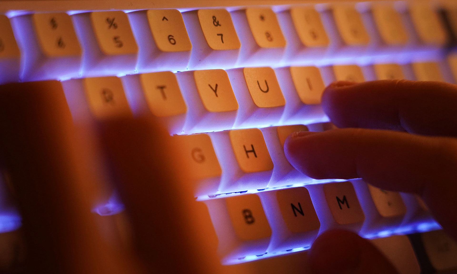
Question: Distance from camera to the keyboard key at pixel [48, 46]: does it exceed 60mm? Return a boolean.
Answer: True

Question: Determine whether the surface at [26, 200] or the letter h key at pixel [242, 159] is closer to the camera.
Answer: The surface at [26, 200]

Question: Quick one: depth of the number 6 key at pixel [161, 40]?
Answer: 138mm

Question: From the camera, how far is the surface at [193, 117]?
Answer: 139mm

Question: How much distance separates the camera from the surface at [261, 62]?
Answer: 156mm

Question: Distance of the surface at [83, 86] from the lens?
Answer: 129mm

